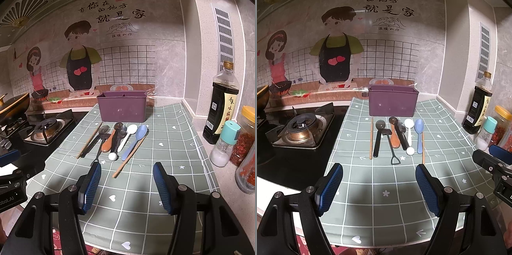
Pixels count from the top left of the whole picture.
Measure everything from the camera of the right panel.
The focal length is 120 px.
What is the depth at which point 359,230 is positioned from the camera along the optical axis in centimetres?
14.1

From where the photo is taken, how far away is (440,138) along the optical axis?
37.7cm

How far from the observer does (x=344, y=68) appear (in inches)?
20.16

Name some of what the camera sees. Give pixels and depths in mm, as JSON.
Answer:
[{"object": "brown wooden spoon", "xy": [395, 135], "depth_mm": 367}, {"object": "white spoon", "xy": [409, 130], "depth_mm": 385}, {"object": "purple utensil holder", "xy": [393, 103], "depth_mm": 441}, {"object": "blue spoon", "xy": [419, 133], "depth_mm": 389}, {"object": "green checked mat", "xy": [378, 188], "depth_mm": 222}, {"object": "black shovel-handled spoon", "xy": [391, 146], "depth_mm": 328}]

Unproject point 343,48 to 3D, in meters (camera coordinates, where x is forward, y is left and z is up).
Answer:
(0.454, 0.186, 0.374)

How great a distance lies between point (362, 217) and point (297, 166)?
7.93 inches

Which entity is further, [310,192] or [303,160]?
[303,160]

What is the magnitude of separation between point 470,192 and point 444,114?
373 millimetres

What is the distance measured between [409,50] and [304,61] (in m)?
0.534

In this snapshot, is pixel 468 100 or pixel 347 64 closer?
pixel 468 100

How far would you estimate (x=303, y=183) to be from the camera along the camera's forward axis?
0.198 meters

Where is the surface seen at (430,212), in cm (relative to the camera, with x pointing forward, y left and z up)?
(17.2, -9.0, -15.9)

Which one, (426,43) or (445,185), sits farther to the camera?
(426,43)

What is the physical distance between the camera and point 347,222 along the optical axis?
150 mm

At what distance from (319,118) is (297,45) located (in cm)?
44.4

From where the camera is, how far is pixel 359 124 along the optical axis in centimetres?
41.1

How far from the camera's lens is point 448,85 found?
0.507 m

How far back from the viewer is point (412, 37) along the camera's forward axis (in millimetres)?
446
